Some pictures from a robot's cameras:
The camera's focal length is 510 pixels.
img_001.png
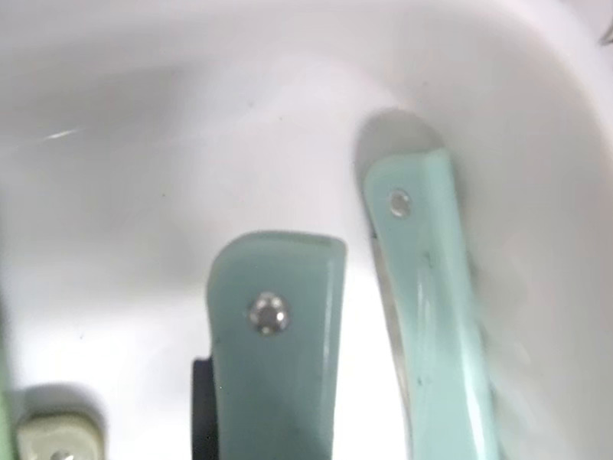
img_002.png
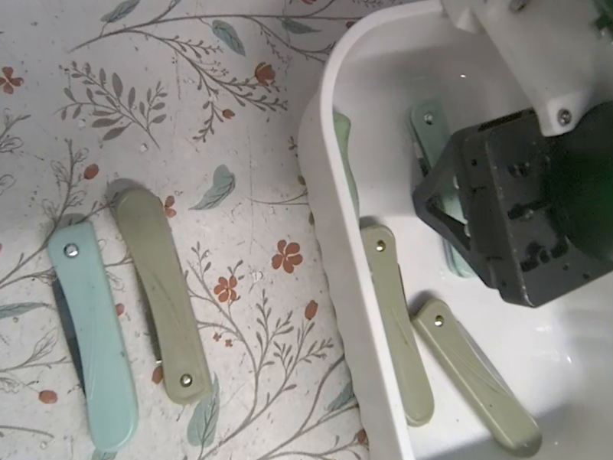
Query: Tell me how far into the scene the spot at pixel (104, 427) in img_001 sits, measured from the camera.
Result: 144 mm from the camera.
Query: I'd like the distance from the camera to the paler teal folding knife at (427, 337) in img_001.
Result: That's 143 mm.
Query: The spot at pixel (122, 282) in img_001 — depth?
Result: The camera is 137 mm from the spot at pixel (122, 282) in img_001.
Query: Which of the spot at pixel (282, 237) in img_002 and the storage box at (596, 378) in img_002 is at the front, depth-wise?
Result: The spot at pixel (282, 237) in img_002 is closer to the camera.
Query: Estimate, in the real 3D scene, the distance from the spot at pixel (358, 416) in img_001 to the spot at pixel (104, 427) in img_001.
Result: They're about 72 mm apart.
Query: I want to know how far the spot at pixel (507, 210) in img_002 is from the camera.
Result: 203 mm.
